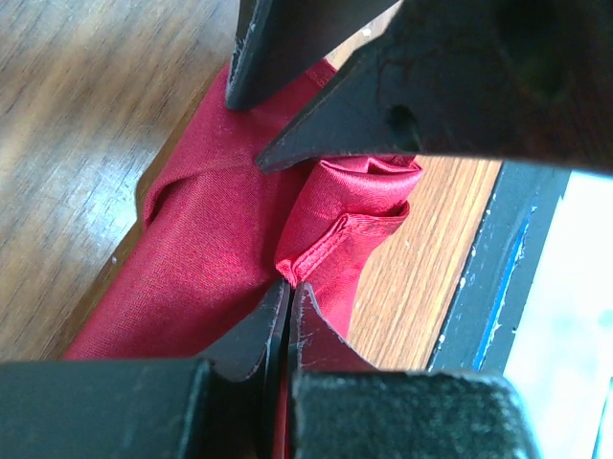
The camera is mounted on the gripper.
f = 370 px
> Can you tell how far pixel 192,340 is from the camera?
~12.8 cm.
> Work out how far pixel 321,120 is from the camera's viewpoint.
~7.5 cm.
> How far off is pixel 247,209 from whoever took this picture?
~13.6 cm.
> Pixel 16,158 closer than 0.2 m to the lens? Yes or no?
Yes.
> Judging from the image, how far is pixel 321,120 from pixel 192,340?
~9.1 cm.
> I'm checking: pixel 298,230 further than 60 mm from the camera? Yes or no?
Yes.
